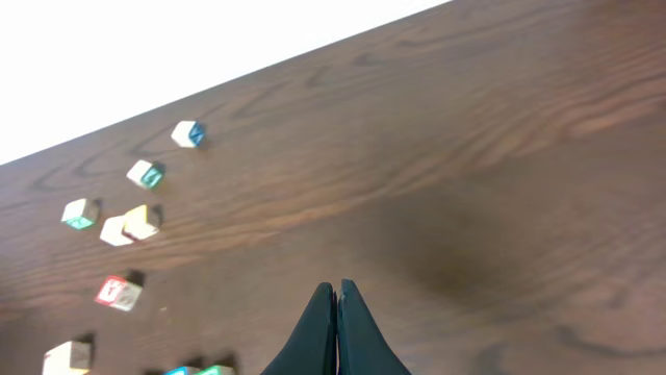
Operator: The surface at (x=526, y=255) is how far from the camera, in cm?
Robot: 33.3 cm, roughly.
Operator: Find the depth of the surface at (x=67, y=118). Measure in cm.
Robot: 61.3 cm, roughly.
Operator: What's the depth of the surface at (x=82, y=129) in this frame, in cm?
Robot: 63.7 cm.
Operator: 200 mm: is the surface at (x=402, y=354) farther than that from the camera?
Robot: Yes.
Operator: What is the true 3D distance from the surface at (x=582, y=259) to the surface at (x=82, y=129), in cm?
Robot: The distance is about 80.0 cm.
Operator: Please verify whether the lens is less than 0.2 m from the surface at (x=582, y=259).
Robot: No.
